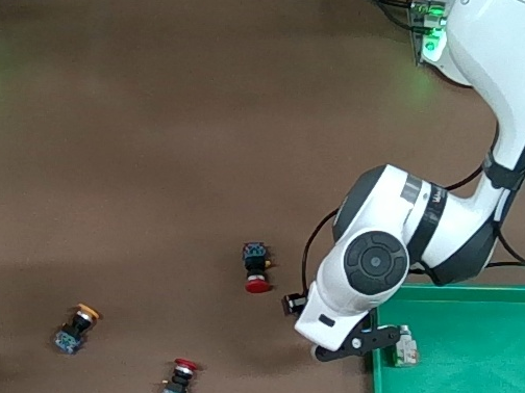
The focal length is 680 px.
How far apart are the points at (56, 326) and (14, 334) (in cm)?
7.2
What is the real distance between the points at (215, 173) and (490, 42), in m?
0.603
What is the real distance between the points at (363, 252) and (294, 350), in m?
0.388
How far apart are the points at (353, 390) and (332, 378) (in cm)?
3.7
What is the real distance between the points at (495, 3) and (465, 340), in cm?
58.7
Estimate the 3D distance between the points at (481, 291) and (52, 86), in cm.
85.1
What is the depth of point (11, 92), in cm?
128.3
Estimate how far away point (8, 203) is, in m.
1.193
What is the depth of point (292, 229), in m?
1.169
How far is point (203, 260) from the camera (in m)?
1.147
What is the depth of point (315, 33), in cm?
131.2
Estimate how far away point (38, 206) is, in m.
1.199
